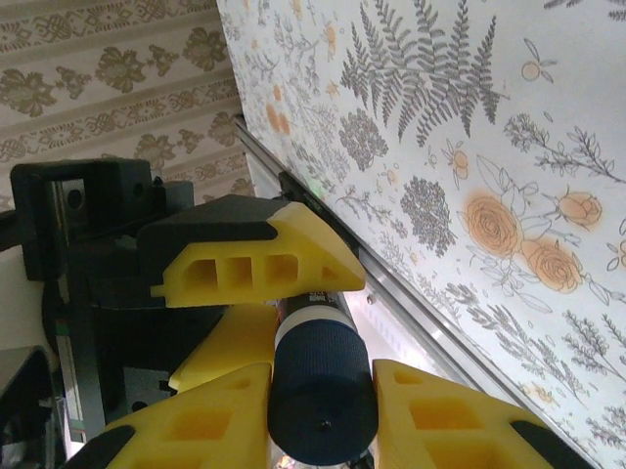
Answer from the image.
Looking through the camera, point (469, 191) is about 9.1 in away.
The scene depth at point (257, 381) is 3.1 in.
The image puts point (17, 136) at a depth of 22.3 in.
